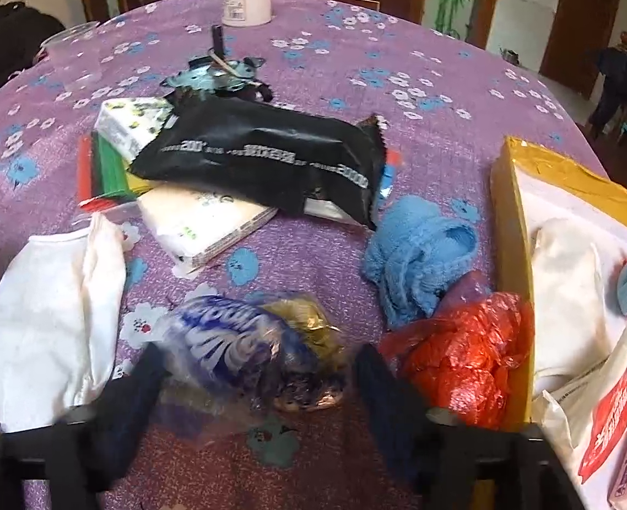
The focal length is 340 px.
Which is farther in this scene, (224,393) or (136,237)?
(136,237)

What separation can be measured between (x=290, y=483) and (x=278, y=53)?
43.1cm

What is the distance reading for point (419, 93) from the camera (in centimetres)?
33.5

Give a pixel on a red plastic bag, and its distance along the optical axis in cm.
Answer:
(468,351), 10.9 cm

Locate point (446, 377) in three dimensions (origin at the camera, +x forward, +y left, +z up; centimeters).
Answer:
(10.8, -4.8, -4.2)

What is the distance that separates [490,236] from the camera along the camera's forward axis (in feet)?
0.673

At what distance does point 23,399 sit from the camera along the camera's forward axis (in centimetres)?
8.7

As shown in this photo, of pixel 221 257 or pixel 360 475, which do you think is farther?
pixel 221 257

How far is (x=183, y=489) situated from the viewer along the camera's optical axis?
0.100m

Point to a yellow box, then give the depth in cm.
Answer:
(512, 252), 16.1 cm

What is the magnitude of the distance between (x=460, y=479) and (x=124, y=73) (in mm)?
466

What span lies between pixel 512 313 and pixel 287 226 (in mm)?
125

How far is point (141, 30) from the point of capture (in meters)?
0.446

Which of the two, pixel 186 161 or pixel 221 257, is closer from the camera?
pixel 186 161

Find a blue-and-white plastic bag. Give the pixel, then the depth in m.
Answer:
(247,345), 0.109 m

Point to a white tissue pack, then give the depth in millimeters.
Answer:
[203, 224], 162 millimeters

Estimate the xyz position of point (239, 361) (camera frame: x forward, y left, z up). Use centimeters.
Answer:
(10.7, 2.4, -3.6)

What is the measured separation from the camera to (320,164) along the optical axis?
6.24 inches

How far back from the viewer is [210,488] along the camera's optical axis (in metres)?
0.103

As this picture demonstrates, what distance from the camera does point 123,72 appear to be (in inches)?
12.99

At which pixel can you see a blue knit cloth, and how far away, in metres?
(418, 257), 0.135 metres

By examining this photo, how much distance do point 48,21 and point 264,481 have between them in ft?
5.635

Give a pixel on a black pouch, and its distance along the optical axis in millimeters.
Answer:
[264,153], 155 millimeters
